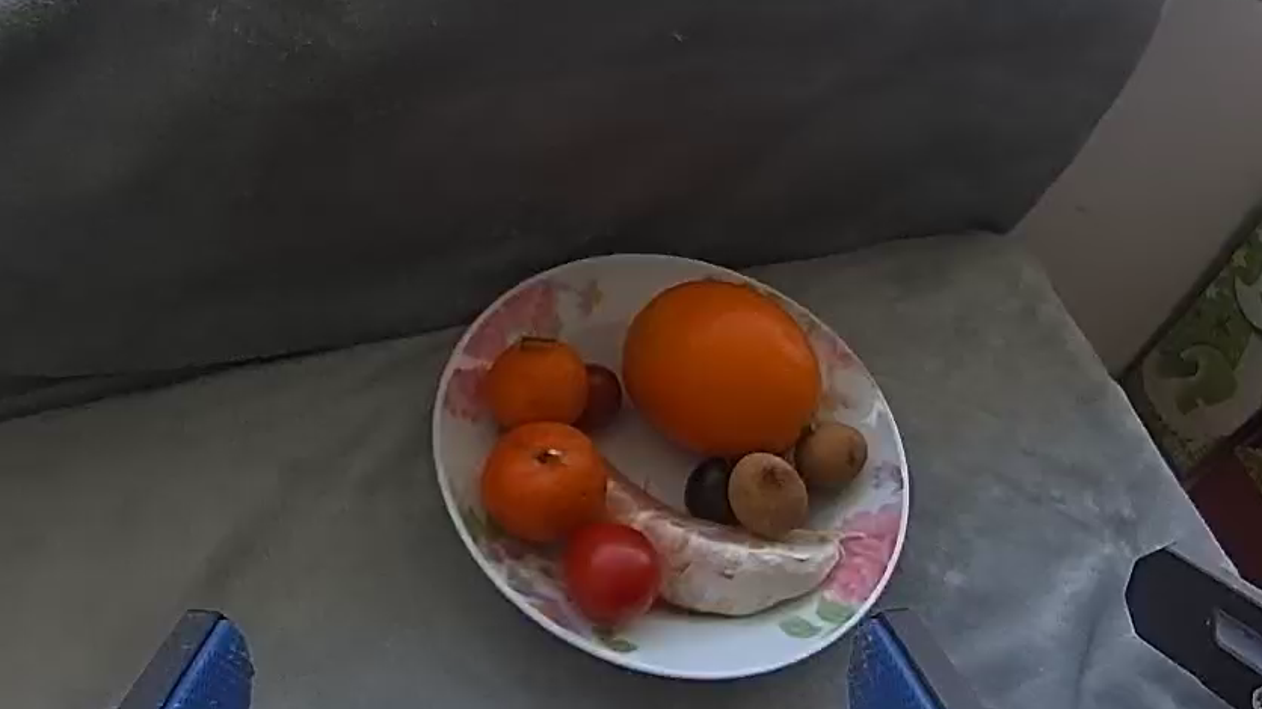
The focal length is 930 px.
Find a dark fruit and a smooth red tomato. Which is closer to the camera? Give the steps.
Dark fruit: at (705, 491), depth ≈ 33.1 cm
Smooth red tomato: at (613, 572), depth ≈ 28.4 cm
Comparison: 28.4 < 33.1
Answer: smooth red tomato
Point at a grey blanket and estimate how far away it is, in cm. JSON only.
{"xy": [261, 109], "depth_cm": 25.5}
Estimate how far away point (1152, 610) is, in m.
0.135
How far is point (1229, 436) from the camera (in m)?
0.663
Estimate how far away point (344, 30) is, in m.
0.251
